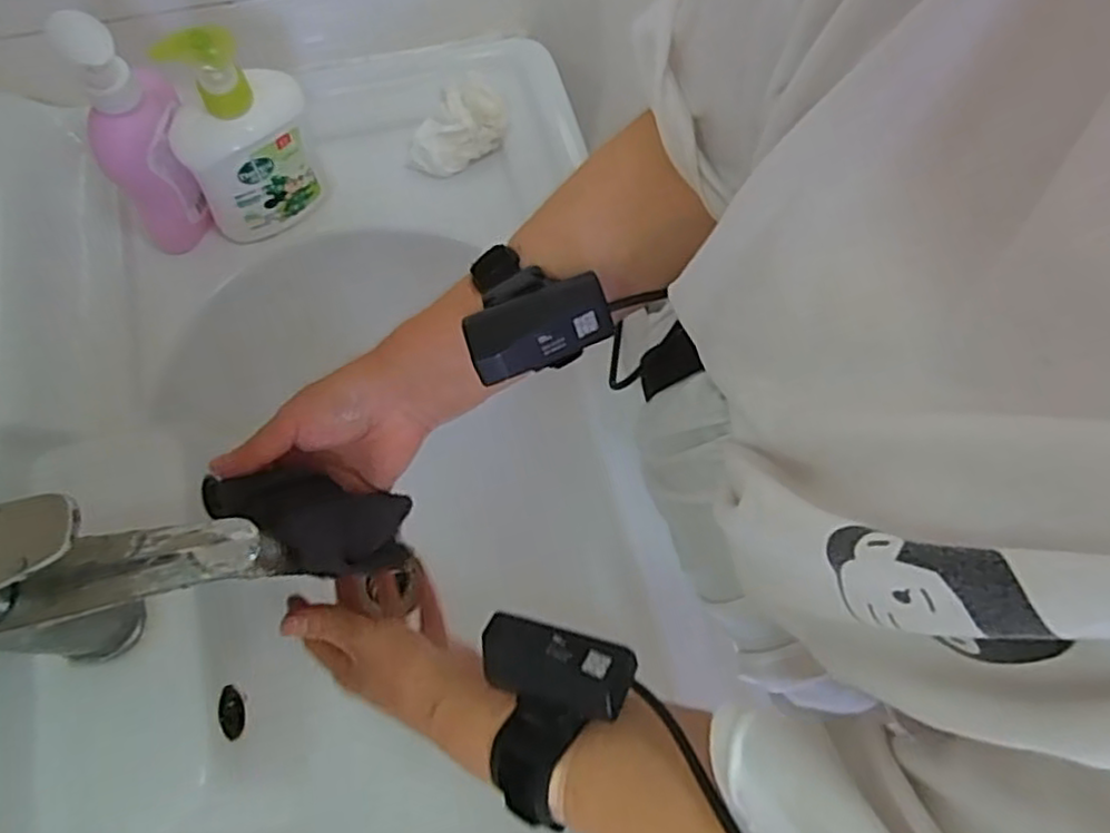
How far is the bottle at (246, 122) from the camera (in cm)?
50.6
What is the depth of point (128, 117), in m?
0.465
